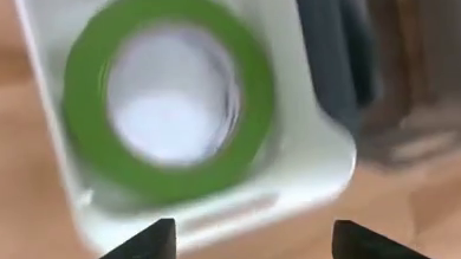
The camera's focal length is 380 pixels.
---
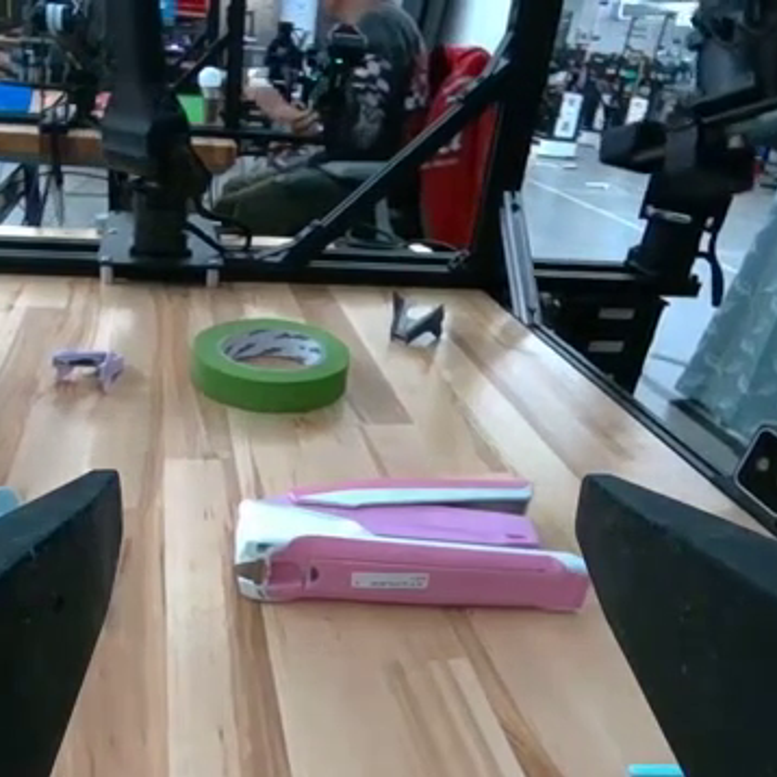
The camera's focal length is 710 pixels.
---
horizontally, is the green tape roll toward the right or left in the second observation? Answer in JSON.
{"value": "left"}

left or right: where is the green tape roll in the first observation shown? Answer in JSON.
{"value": "left"}

